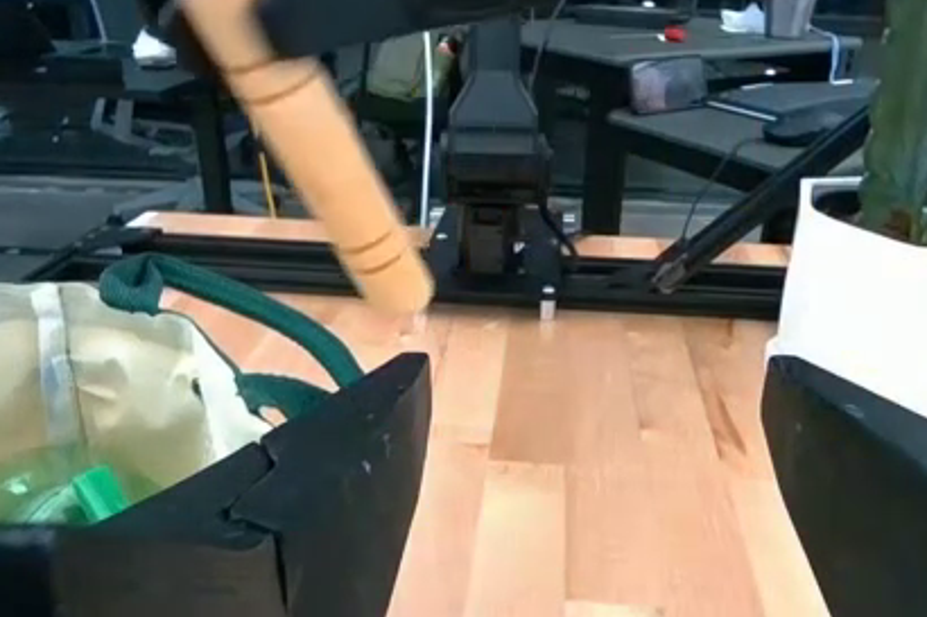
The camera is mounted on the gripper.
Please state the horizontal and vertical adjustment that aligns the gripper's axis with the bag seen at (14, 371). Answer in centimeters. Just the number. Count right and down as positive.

[-20.8, 8.1]

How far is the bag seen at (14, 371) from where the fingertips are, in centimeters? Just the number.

26.9

